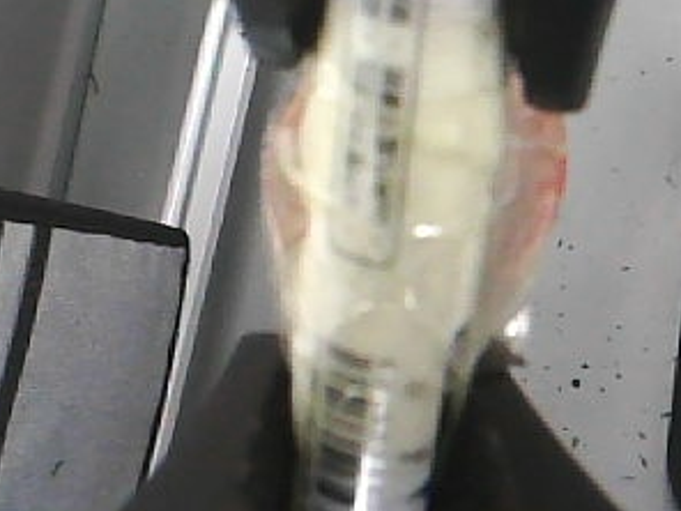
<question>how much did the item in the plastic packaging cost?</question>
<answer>The photo doesn't show its price, so I can't tell.</answer>
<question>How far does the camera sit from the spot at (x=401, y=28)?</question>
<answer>7.7 centimetres.</answer>
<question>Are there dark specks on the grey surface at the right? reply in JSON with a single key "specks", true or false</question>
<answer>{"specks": true}</answer>
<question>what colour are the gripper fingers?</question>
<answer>Black</answer>
